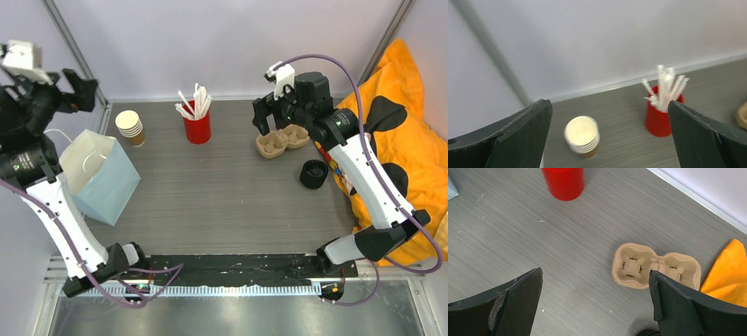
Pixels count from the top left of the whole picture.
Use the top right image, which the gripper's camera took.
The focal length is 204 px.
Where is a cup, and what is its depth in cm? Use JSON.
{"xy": [582, 135], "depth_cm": 56.0}
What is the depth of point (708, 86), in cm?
81.5
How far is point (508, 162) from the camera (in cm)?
8.8
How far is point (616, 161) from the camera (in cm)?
63.8
